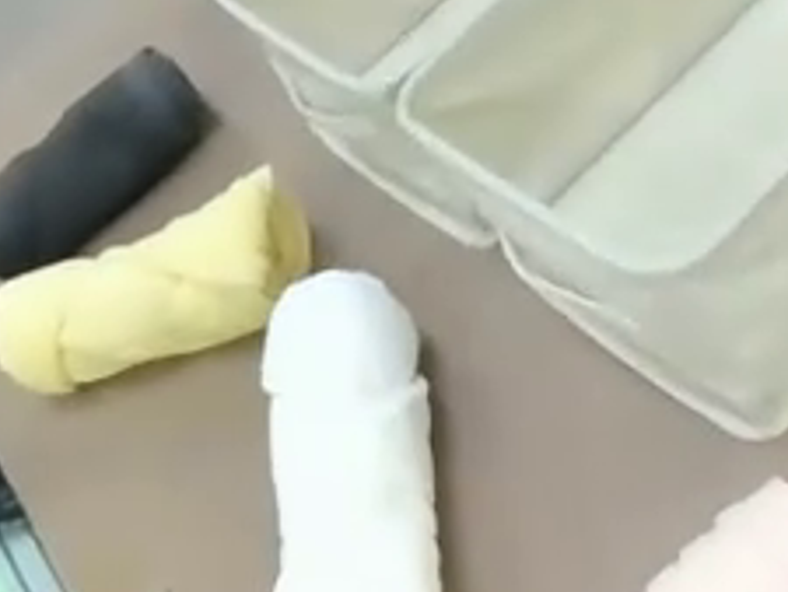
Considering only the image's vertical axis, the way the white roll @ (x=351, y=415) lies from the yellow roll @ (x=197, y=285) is down.
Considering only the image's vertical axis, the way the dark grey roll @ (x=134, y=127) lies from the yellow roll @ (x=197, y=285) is up.
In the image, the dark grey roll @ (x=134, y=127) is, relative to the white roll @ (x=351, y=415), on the left.
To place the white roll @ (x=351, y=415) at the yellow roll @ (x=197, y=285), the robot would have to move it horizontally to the left in the image.
